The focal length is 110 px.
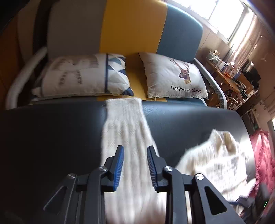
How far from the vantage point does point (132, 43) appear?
53.9cm

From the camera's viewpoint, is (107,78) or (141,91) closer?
(107,78)

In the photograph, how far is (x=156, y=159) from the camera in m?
0.098

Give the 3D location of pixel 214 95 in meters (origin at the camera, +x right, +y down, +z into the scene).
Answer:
(0.919, -0.283, 0.961)

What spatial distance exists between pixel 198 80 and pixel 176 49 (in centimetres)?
28.2

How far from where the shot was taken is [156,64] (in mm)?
552

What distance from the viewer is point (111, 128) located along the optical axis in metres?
0.223

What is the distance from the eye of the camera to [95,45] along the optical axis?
0.491m

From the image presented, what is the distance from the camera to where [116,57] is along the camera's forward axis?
511mm

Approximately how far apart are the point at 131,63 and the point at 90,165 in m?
0.677

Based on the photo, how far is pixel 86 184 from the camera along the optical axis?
0.061 metres

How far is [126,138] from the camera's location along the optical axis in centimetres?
22.0

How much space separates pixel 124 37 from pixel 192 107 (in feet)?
1.814

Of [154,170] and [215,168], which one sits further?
[215,168]

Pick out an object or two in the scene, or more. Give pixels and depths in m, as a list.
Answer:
- deer-print cushion (173,77): 0.557 m

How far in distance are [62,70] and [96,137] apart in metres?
0.403

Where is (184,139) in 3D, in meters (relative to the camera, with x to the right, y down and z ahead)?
(0.126, 0.051, 0.253)
